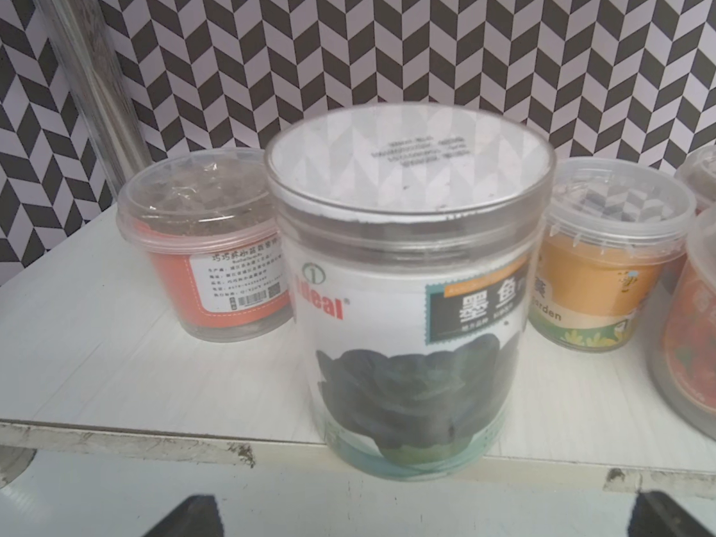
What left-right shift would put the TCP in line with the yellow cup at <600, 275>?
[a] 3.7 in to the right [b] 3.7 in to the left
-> [a] 3.7 in to the right
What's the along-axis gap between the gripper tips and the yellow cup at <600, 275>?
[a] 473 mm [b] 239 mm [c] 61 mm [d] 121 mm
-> [d] 121 mm
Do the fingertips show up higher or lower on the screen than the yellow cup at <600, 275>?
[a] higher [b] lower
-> [b] lower
